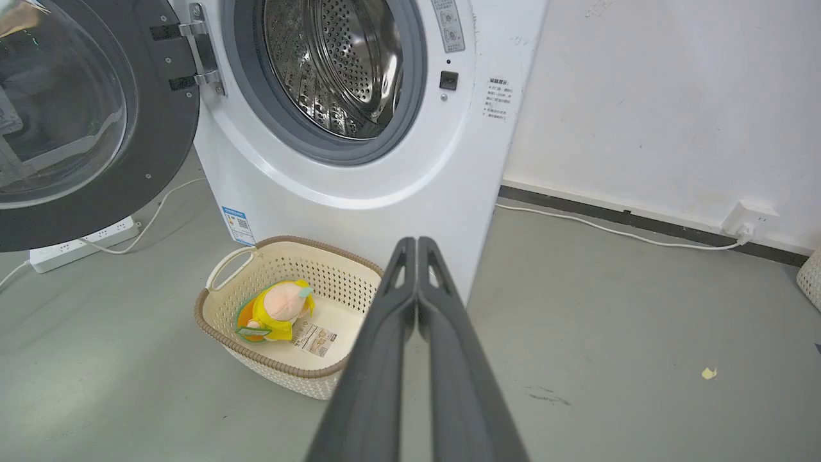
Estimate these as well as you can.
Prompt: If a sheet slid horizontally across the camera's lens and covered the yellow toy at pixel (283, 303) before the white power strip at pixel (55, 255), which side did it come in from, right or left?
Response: right

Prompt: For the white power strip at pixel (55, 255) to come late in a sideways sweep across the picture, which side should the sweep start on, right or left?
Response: right

